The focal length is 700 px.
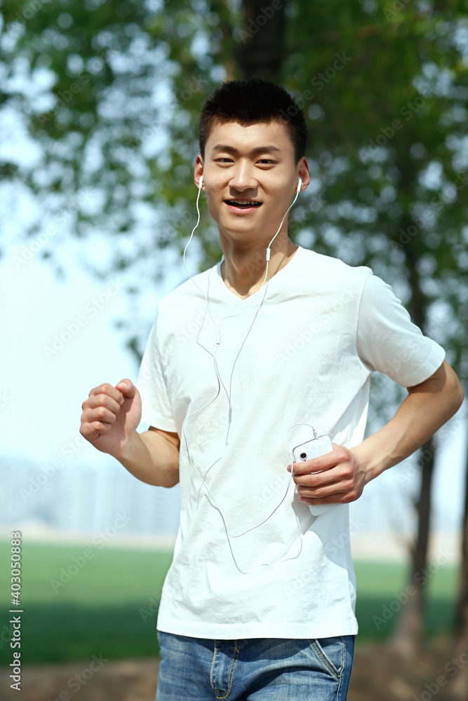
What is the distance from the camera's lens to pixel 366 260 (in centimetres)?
910

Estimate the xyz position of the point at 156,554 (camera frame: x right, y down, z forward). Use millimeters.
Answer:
(-3279, 8581, 29656)

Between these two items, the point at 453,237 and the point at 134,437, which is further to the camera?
the point at 453,237

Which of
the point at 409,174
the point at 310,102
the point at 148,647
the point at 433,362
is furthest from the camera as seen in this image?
the point at 148,647

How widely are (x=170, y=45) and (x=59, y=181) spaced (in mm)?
1951

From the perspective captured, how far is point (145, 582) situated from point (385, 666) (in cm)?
1311

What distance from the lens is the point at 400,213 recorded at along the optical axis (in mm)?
8852

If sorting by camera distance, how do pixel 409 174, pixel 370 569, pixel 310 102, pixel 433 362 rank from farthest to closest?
1. pixel 370 569
2. pixel 409 174
3. pixel 310 102
4. pixel 433 362

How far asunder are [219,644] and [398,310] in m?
1.04

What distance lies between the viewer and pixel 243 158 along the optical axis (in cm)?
205

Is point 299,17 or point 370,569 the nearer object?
point 299,17

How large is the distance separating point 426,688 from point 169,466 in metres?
8.45

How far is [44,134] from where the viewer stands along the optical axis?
285 inches

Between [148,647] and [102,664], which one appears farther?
[148,647]

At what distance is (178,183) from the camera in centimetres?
803

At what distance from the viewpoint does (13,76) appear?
6551 millimetres

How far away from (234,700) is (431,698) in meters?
7.83

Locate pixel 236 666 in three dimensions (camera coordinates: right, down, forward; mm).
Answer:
(5, 818, 1823)

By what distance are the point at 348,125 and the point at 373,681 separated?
733 centimetres

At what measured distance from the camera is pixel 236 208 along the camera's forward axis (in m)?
2.05

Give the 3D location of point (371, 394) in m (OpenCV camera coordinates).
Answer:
(1.71, 0.55, 8.77)

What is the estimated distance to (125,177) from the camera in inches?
306

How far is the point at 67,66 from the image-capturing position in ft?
23.3
